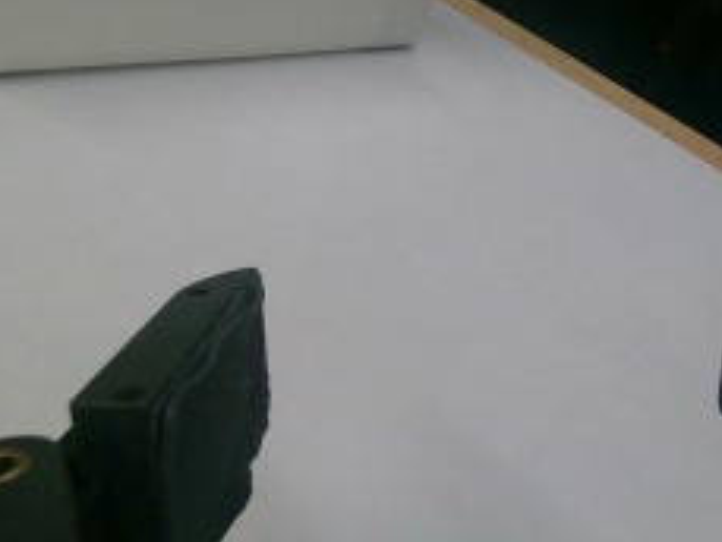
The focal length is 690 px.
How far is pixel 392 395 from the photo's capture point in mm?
214

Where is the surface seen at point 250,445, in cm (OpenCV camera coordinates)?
(-1.4, 2.3, 9.1)

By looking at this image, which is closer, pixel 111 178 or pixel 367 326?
pixel 367 326

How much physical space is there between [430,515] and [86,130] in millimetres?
208

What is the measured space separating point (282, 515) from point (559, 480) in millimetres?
82

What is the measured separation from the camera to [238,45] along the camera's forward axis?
0.36 meters

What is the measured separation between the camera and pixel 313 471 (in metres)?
0.19

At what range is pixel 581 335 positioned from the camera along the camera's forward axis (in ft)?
0.84

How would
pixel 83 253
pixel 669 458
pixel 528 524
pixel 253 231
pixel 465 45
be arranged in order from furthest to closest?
pixel 465 45, pixel 253 231, pixel 83 253, pixel 669 458, pixel 528 524

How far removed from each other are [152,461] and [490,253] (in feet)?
0.76

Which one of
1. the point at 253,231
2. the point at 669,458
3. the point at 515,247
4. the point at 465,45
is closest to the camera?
the point at 669,458

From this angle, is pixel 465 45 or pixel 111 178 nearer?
pixel 111 178

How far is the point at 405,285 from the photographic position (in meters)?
0.26

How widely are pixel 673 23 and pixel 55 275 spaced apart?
1.50 metres

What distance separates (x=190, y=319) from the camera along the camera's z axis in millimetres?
84

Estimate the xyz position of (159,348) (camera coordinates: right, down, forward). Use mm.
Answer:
(-22, 8, 78)

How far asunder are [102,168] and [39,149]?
0.96 inches

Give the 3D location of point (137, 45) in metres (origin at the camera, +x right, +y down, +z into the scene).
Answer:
(-0.102, -0.104, 0.327)

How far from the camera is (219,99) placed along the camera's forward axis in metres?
0.34

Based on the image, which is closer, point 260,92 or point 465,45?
point 260,92

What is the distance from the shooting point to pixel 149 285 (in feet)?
0.76

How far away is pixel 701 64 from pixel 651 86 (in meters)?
0.21

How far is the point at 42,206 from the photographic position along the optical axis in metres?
0.25
